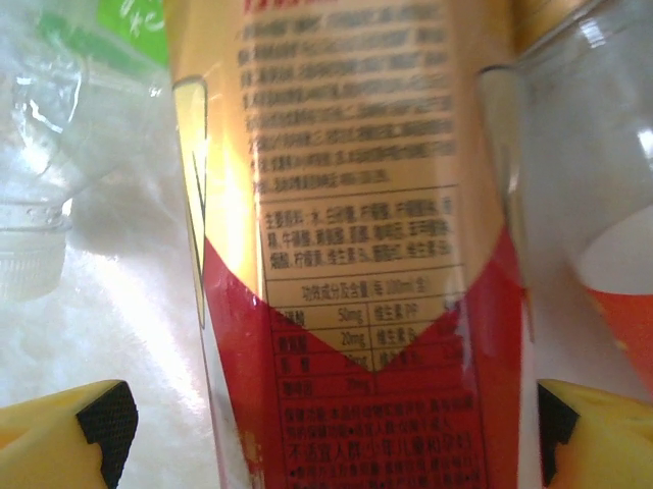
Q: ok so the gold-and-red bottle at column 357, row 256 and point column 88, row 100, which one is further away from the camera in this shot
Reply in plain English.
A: Farther: point column 88, row 100
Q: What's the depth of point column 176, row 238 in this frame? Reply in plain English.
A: The camera is 12.7 cm from point column 176, row 238.
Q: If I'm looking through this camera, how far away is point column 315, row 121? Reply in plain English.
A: Close to 5.9 cm.
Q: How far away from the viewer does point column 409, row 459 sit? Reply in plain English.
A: That's 6.4 cm.
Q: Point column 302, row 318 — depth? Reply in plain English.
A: Close to 6.2 cm.
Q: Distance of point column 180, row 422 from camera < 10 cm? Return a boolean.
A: false
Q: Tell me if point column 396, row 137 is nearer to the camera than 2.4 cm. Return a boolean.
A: false
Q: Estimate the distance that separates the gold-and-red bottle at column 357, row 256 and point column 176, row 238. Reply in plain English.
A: About 8.5 cm, straight-line.
